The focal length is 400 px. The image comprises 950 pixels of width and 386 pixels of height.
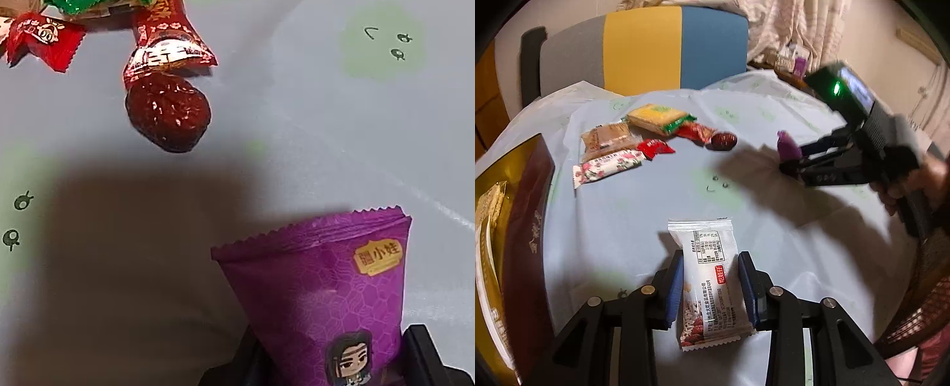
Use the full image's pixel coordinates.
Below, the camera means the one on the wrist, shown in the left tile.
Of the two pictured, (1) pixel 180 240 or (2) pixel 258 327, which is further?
(1) pixel 180 240

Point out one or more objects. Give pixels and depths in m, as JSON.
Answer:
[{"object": "dark red date", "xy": [168, 117], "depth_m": 0.134}, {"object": "small red candy", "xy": [44, 39], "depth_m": 0.159}, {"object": "red-and-gold candy", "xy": [167, 30], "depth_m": 0.155}, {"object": "purple packet", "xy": [326, 295], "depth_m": 0.090}]

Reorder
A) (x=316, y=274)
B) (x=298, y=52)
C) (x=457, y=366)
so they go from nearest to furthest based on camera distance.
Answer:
(x=316, y=274) < (x=457, y=366) < (x=298, y=52)

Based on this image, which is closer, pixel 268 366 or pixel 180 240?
pixel 268 366

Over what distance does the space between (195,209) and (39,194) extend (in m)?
0.06

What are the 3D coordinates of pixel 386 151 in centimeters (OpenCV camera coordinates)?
(5.9, -1.7, 15.1)

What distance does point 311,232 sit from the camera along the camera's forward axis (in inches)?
3.62

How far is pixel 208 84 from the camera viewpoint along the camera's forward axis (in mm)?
162

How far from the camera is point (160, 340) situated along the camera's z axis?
0.12 metres

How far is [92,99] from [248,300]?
0.11 metres

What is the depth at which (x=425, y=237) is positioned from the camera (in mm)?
134

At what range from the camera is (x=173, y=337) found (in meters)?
0.12

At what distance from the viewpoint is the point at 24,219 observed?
0.13 meters

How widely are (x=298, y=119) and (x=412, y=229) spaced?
0.204 feet

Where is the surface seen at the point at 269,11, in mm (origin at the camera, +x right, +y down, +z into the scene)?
(12, -91, 186)

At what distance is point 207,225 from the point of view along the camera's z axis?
0.14 metres

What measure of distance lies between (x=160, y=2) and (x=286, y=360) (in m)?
0.15

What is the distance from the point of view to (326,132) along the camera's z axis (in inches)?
6.05
